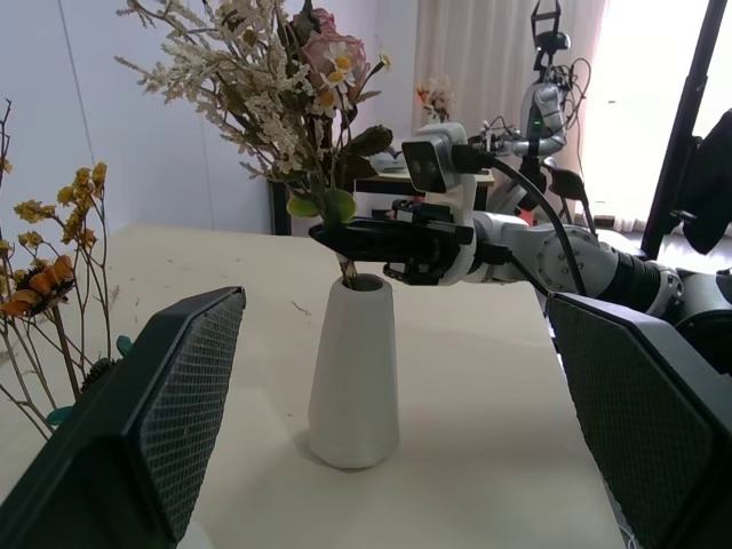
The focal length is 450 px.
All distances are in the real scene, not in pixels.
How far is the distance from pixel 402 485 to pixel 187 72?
1.038 feet

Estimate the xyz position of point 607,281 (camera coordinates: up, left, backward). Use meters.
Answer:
(-0.005, -0.196, -0.359)

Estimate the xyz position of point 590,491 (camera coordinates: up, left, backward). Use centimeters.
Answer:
(-16.4, -17.3, -33.9)

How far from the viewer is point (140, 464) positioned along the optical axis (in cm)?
6.0

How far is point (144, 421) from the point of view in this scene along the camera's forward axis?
0.060m

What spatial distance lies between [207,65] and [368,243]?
0.482 ft

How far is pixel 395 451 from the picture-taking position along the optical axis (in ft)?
1.235

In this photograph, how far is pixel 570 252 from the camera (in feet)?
1.138

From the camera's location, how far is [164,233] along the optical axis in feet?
3.034

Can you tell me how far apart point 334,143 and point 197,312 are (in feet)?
0.737

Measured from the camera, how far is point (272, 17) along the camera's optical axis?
245mm

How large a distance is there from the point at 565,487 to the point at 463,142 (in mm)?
274

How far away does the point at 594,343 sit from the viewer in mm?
84

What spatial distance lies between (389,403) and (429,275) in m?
0.101

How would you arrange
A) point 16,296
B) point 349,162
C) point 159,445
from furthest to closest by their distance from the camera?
point 349,162
point 16,296
point 159,445

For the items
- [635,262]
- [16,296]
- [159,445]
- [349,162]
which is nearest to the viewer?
[159,445]

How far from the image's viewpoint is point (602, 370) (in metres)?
0.081

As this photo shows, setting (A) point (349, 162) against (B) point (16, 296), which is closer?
(B) point (16, 296)

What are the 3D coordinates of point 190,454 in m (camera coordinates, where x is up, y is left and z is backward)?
(-0.029, 0.028, -0.073)

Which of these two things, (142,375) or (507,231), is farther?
(507,231)

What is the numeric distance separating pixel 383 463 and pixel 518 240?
212 millimetres

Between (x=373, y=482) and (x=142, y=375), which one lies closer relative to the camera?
(x=142, y=375)

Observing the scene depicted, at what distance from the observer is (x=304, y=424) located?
405 millimetres
